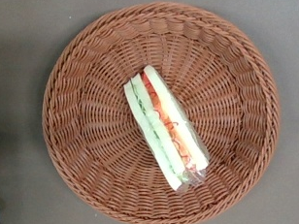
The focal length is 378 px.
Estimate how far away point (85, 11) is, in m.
0.472
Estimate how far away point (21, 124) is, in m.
0.528
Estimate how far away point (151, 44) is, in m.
0.468
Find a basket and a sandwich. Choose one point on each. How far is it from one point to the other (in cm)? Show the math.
Basket: pixel (79, 135), depth ~ 51.3 cm
Sandwich: pixel (165, 132), depth ~ 42.6 cm
Difference in the image plane ~ 11.4 cm
Depth difference = 51.3 - 42.6 = 8.7 cm
Straight-line distance = sqrt(difference in the image plane**2 + depth difference**2) = sqrt(11.4**2 + 8.7**2) = 14.3 cm
